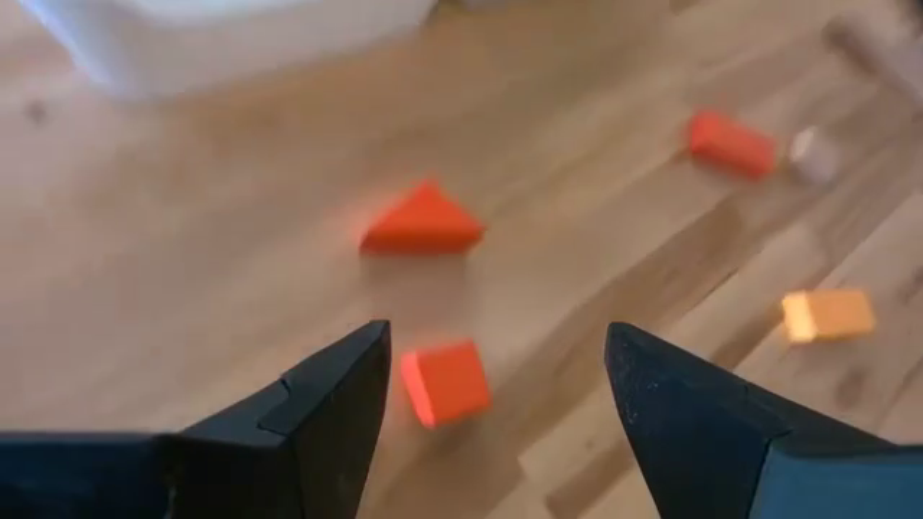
- Is the orange wedge block at pixel (x=731, y=146)'s width bigger than 4.9 cm?
- no
- The white bin — depth? (in cm) Reply in plain English.
- In this image, the depth of the white bin is roughly 18.5 cm.
- how long is the thing, the orange wedge block at pixel (x=731, y=146)
(in cm) Reply in plain English.
- Taking its longest dimension, the orange wedge block at pixel (x=731, y=146) measures about 6.5 cm.
- What's the z-distance of the orange wedge block at pixel (x=731, y=146) from the camera? (in cm) Reply in plain English.
- The orange wedge block at pixel (x=731, y=146) lies at roughly 31.2 cm from the camera.
